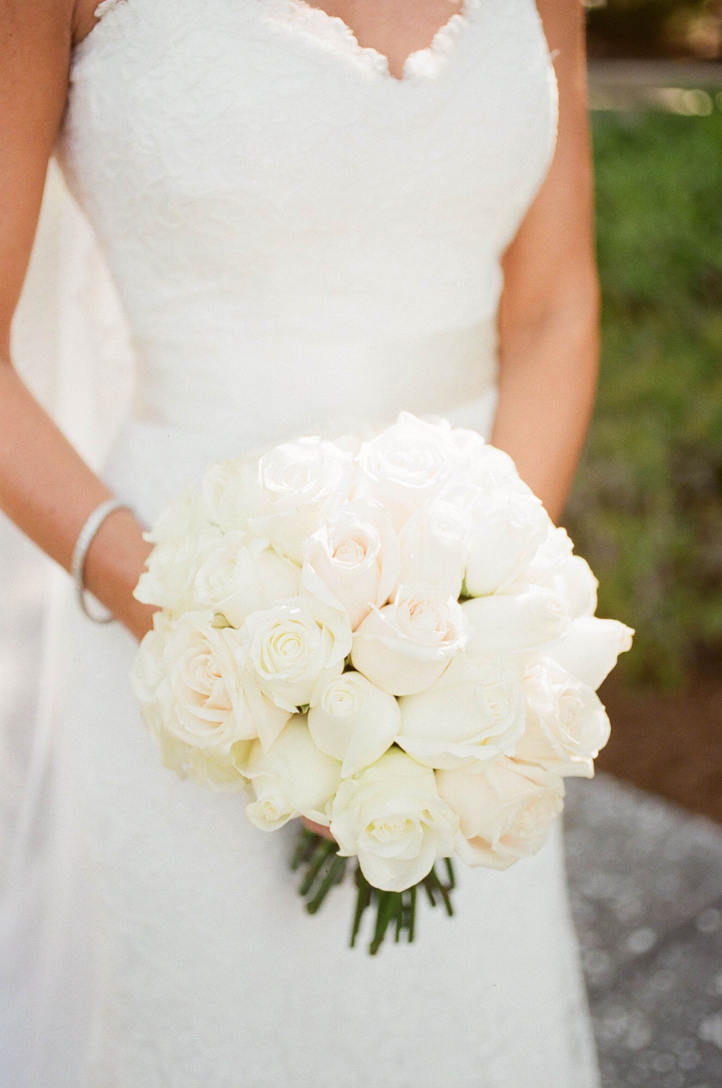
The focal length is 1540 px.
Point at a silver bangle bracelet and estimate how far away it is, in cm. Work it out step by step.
Pixel: (83, 553)
Edge pixels: (81, 609), (106, 499)
Span in pixels = sqrt((106 - 81)^2 + (609 - 499)^2) = 113 px
Actual span: about 6.5 cm
Distance = focal length * actual span / span in pixels = 1540 * 6.5 / 113 = 88.6 cm
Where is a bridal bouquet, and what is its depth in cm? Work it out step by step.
Pixel: (377, 657)
Edge pixels: (207, 470), (542, 840)
Span in pixels = sqrt((542 - 207)^2 + (840 - 470)^2) = 499 px
Actual span: about 25.1 cm
Distance = focal length * actual span / span in pixels = 1540 * 25.1 / 499 = 77.5 cm
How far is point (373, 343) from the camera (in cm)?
96.9
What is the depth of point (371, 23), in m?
0.910
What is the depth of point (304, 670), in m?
0.741
